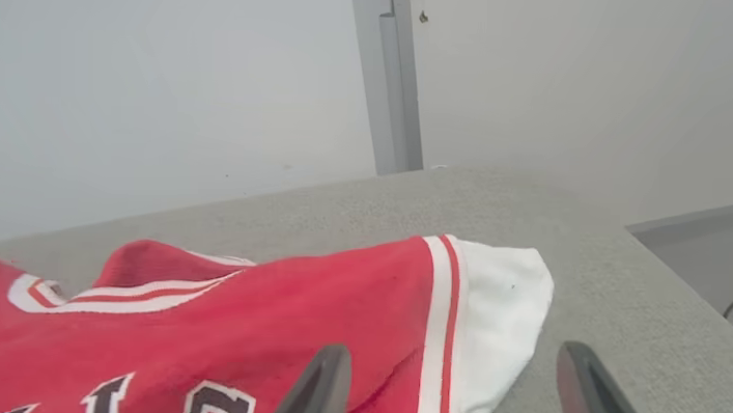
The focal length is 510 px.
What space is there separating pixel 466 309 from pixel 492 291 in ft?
0.06

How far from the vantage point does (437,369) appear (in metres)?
0.22

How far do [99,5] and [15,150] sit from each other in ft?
0.53

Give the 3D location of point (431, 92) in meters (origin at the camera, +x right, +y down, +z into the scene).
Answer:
(0.079, -0.136, 0.631)

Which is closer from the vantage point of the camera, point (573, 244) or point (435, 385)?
point (435, 385)

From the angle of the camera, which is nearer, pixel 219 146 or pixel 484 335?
pixel 484 335

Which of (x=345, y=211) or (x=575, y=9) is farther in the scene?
(x=575, y=9)

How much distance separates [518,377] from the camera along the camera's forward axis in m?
0.24

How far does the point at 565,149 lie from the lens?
70.6 centimetres

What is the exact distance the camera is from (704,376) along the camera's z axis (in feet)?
0.76

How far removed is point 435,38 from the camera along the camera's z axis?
602 millimetres

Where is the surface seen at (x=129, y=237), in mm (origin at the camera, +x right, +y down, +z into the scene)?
(-175, 24, 405)

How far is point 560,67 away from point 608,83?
0.08 m

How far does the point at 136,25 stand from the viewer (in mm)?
496

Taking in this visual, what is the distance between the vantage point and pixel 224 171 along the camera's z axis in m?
0.57

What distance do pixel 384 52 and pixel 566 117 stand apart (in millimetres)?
268

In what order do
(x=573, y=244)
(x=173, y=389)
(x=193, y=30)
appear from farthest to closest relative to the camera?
(x=193, y=30)
(x=573, y=244)
(x=173, y=389)

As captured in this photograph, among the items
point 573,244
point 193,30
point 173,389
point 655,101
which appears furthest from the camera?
point 655,101

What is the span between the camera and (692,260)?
0.85 metres

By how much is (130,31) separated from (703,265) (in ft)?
2.99

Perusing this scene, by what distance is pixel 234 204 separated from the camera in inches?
17.37

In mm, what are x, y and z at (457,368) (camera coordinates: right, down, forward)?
(40, 73, 220)

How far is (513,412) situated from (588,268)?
132 millimetres
